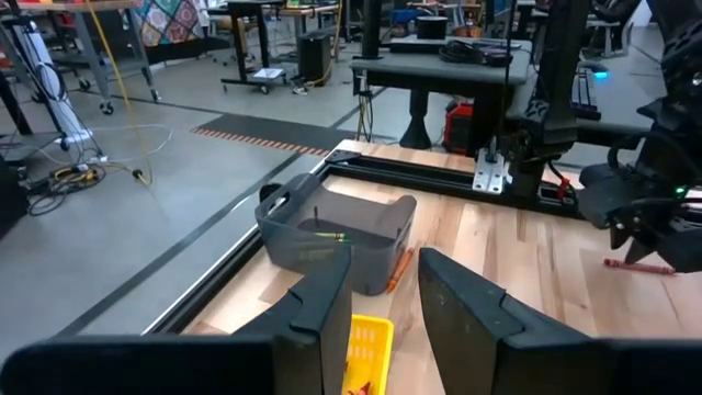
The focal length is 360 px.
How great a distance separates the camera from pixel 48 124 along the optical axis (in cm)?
302.7

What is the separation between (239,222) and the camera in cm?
201.6

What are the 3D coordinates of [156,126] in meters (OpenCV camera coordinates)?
(-1.838, -0.687, 3.279)

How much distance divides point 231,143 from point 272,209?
2652 millimetres

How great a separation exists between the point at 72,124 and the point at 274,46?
2.832 metres

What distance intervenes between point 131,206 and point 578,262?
2.370 metres

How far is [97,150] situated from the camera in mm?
2763

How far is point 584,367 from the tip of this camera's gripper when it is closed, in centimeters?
7.0

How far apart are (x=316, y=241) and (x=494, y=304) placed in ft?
1.232

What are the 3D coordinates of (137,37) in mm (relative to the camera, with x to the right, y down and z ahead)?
(-2372, -1785, 3853)

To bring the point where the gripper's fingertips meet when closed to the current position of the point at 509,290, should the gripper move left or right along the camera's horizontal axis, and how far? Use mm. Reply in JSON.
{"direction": "right", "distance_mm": 191}

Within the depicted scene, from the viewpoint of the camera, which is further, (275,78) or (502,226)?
(275,78)

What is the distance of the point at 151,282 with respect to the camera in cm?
161.7

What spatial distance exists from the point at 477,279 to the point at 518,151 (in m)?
0.562

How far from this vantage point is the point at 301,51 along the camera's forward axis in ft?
13.319

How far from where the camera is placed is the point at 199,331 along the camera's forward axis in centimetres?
40.8

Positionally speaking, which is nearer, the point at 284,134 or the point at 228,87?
the point at 284,134

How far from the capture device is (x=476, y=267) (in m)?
0.496

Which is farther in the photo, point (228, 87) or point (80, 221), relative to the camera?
point (228, 87)

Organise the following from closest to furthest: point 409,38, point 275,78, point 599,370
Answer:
1. point 599,370
2. point 409,38
3. point 275,78

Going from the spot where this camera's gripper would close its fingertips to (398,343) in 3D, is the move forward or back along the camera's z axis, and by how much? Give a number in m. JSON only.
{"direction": "forward", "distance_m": 0.284}

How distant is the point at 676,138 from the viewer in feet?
1.222

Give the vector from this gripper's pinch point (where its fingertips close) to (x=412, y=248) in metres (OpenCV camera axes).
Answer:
(0.078, 0.052, 0.421)

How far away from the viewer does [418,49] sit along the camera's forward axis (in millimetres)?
1059

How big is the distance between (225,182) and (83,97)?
2877mm

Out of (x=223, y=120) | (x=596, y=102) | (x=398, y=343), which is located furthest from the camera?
(x=223, y=120)

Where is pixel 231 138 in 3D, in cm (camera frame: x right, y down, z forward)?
(-104.0, -52.7, 302.1)
